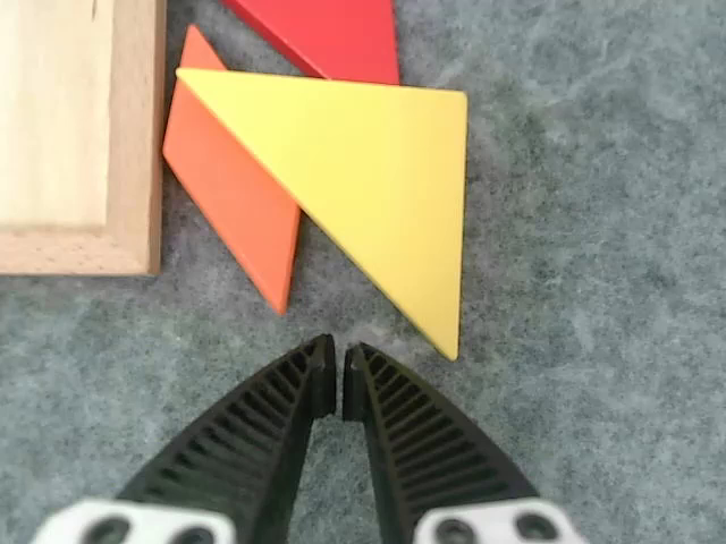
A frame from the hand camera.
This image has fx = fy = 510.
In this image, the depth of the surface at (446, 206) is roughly 0.13 m.
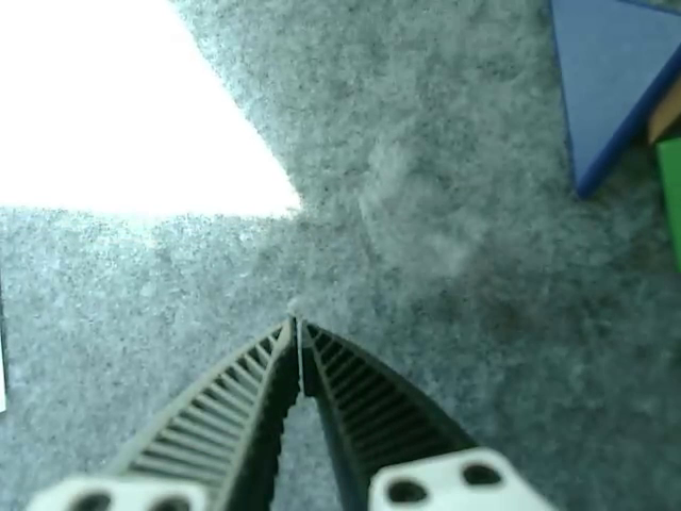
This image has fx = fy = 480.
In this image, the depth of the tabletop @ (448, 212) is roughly 0.14 m.
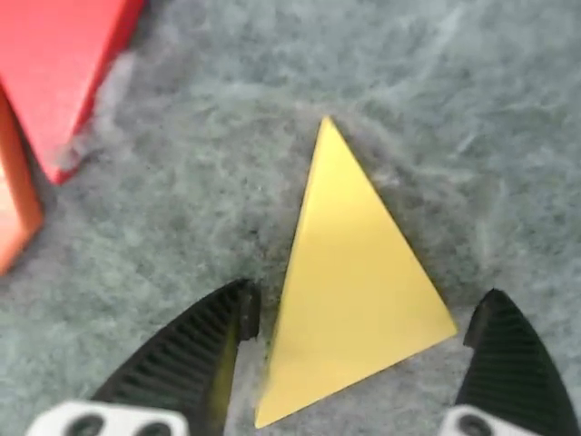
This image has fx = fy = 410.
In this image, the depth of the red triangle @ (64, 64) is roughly 0.08 m.
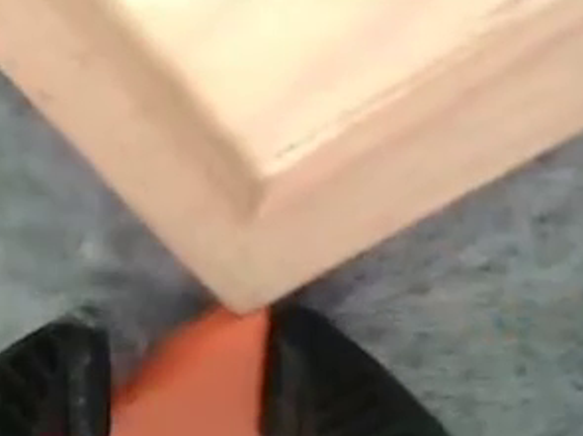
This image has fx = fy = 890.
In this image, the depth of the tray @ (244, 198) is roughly 0.10 m.
